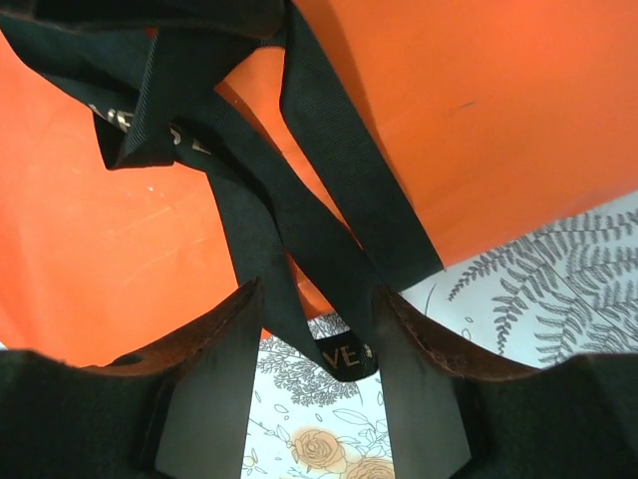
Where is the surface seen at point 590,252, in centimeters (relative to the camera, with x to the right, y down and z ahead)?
(13.2, 0.7, 19.0)

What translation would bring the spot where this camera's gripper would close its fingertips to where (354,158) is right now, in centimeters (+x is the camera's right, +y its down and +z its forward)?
(1.4, -4.9, 0.0)

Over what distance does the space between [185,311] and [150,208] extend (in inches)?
1.93

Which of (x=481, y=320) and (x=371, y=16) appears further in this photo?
(x=481, y=320)

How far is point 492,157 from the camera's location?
0.473 feet

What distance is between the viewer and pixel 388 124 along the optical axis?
5.70 inches

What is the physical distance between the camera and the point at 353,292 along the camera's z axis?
16.8 centimetres

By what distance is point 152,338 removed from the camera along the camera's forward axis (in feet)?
0.599

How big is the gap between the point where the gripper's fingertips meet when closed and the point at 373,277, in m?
0.029

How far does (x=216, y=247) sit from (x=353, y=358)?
0.084 metres

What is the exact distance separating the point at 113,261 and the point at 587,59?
0.655ft

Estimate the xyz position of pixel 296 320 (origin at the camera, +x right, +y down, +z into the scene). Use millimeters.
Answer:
(-11, 37, 173)

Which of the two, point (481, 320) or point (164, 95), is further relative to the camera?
point (481, 320)

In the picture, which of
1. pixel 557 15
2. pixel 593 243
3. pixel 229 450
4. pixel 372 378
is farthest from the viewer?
pixel 372 378

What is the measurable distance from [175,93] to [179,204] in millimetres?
47

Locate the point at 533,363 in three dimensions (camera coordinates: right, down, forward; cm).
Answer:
(11.3, 6.7, 20.6)

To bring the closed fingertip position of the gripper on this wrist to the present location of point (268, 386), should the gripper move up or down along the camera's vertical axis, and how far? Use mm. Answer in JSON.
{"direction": "down", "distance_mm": 66}

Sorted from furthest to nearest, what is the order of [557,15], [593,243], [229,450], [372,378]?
[372,378]
[593,243]
[557,15]
[229,450]

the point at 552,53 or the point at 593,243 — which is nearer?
the point at 552,53

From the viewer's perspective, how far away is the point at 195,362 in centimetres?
7.2

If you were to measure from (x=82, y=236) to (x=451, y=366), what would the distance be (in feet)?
0.536

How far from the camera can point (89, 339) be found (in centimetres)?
18.5

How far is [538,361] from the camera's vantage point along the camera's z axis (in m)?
0.206

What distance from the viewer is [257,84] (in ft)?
0.482

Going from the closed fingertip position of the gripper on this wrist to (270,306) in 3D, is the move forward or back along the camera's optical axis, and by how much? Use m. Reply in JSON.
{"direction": "forward", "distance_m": 0.023}

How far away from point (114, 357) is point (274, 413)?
9.4 centimetres

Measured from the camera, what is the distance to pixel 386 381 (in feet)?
0.386
